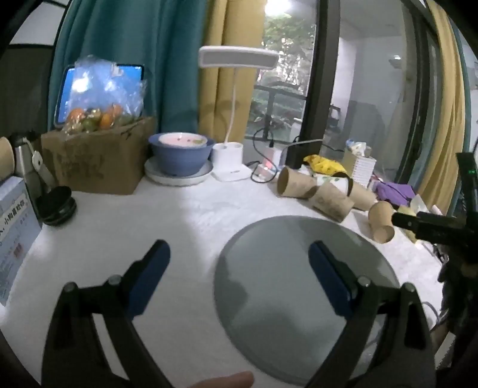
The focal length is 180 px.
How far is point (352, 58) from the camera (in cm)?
58.3
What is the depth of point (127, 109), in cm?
34.8
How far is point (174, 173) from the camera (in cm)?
41.5
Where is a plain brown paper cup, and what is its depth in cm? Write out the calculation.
Location: (292, 184)
Opposite edges: (291, 197), (301, 173)
Span in the image = √((301 - 291)² + (197 - 173)²) = 26 px
Physical span ≈ 6.2 cm
Depth = focal length × physical span / span in the image = 180 × 6.2 / 26 = 42.9 cm
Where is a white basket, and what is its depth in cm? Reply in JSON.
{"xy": [359, 167], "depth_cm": 51.9}
